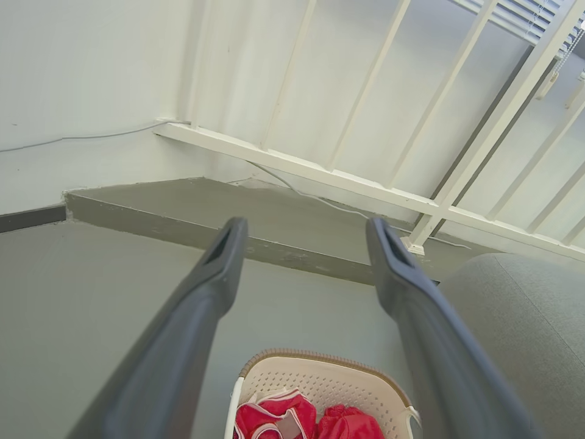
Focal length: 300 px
Q: Is point x=167, y=103 at less than 92 centimetres from the camera?
Options: Yes | No
A: Yes
Q: Say how far point x=222, y=39 is from point x=106, y=330.
Options: 69 centimetres | 34 centimetres
A: 69 centimetres
Q: How distant is point x=556, y=366 from point x=175, y=230?
Options: 38 centimetres | 79 centimetres | 166 centimetres
A: 79 centimetres
Q: Which one is closer up, point x=397, y=253 or point x=34, y=394?
Options: point x=34, y=394 | point x=397, y=253
A: point x=397, y=253
Q: How much distance separates the camera from point x=106, y=330?
Options: 54 centimetres | 119 centimetres
A: 54 centimetres
Q: What's the camera depth reading for point x=175, y=230?
Options: 40 centimetres | 140 centimetres | 75 centimetres | 22 centimetres
A: 75 centimetres
